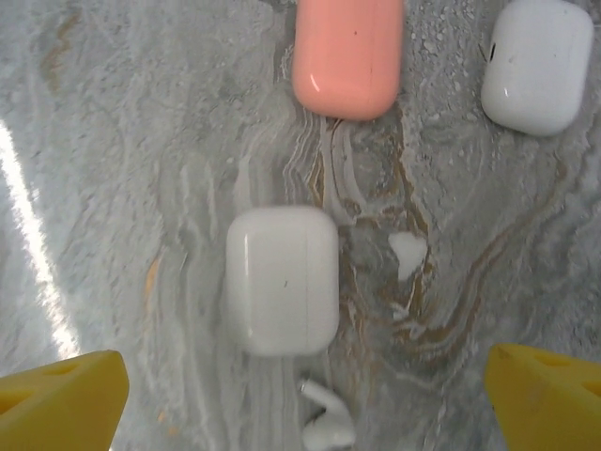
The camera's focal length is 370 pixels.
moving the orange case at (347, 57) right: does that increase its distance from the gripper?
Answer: yes
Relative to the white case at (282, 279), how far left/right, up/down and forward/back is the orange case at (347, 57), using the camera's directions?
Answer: 25 millimetres to the right, 86 millimetres up and 5 millimetres forward
